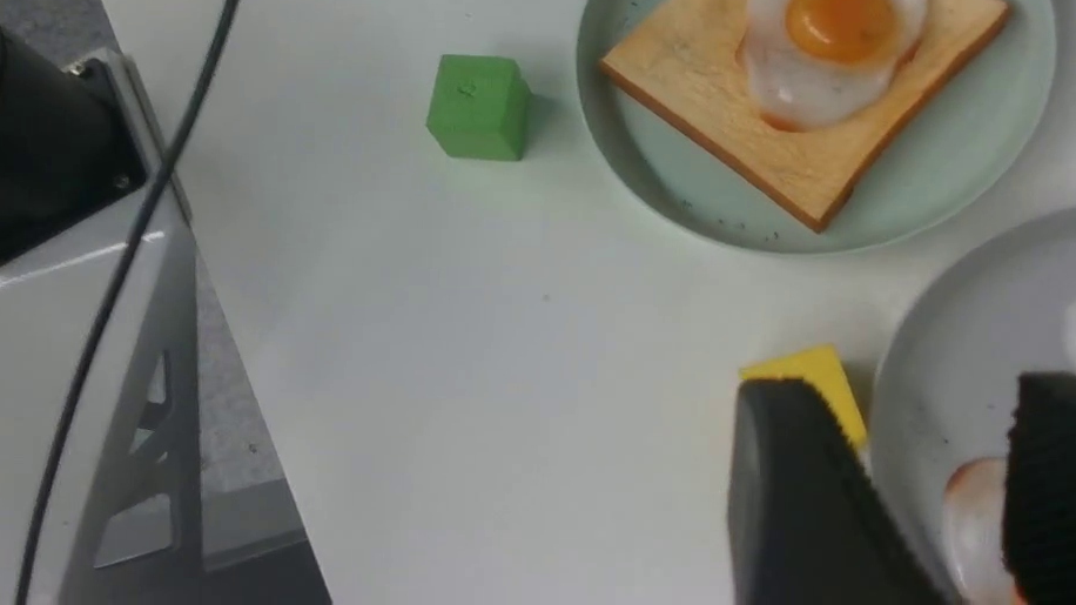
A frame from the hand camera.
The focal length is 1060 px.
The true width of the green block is 4cm.
